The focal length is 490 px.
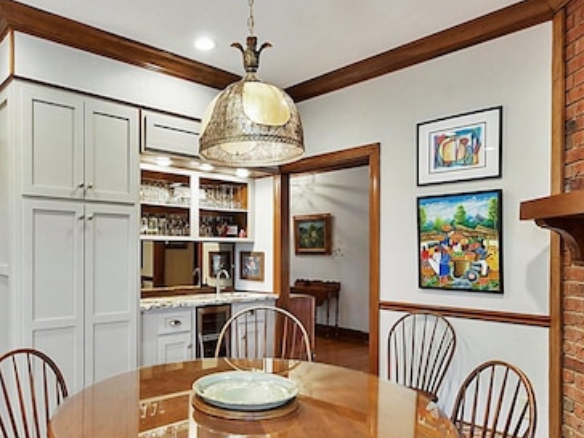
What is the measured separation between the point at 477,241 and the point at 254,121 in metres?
1.93

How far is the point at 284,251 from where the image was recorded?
444 centimetres

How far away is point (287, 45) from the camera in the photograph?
344 cm

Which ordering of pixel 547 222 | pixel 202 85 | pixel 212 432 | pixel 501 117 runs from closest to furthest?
1. pixel 212 432
2. pixel 547 222
3. pixel 501 117
4. pixel 202 85

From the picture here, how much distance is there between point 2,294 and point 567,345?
3.26 meters

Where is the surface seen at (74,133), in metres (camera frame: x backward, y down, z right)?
(-2.97, -0.53, -1.36)

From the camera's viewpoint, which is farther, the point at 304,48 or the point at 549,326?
the point at 304,48

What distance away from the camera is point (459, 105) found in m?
3.32

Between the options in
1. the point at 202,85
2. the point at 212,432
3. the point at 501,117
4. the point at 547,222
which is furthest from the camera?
the point at 202,85

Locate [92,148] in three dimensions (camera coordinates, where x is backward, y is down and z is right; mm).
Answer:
(-3056, -448, -1287)

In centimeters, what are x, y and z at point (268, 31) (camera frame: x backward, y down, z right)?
(-321, -117, -17)

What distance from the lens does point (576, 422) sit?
2.64 metres

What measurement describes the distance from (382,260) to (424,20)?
1.56 m

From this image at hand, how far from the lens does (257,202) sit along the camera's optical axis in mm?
4636

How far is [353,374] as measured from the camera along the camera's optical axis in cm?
216

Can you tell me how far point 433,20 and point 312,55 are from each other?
830mm

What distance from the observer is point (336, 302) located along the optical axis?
25.0ft

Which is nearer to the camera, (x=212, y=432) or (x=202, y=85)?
(x=212, y=432)

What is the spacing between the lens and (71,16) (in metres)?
2.85

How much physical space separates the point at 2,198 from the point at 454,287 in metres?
2.90

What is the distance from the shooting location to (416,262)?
135 inches

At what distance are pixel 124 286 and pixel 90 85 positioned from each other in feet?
4.31
